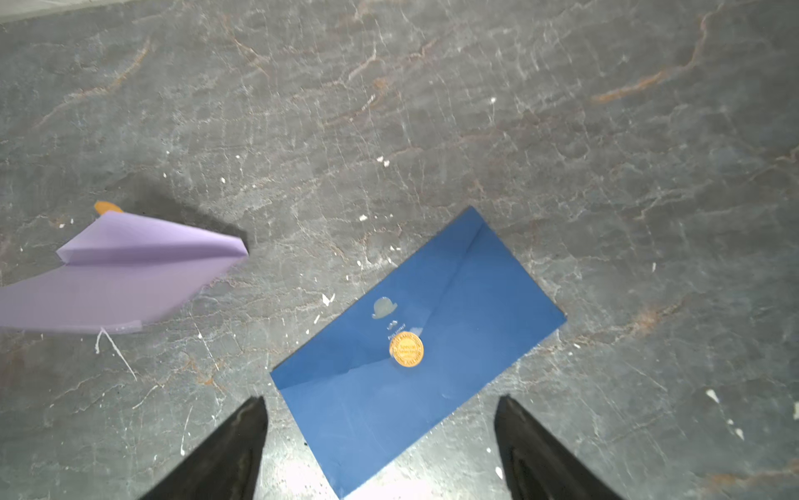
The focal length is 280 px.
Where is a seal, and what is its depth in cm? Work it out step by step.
Location: (407, 349)
Edges: (395, 360), (419, 337)
Apparent size = sqrt((419 - 395)^2 + (360 - 337)^2) = 33 px
Physical size: about 2.6 cm
Depth = focal length * physical size / apparent size = 280 * 2.6 / 33 = 22.1 cm
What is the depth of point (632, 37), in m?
0.24
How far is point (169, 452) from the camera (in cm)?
25.0
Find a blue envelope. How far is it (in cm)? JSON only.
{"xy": [432, 324], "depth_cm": 22.9}
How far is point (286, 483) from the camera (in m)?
0.23
